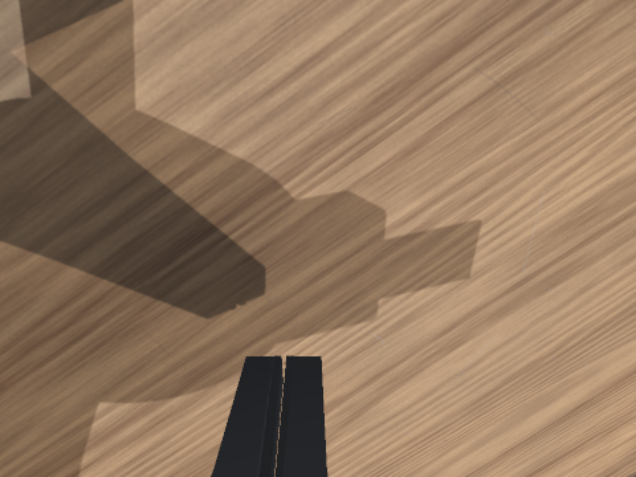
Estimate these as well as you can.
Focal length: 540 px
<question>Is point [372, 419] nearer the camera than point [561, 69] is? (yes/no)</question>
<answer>no</answer>
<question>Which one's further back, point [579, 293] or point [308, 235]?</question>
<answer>point [579, 293]</answer>
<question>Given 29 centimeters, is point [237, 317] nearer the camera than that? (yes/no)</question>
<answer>yes</answer>
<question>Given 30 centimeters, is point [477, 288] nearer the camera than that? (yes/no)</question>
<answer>yes</answer>
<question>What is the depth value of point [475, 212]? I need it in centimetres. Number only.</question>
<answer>12.5</answer>
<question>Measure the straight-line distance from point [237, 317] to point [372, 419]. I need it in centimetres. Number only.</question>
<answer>6.5</answer>
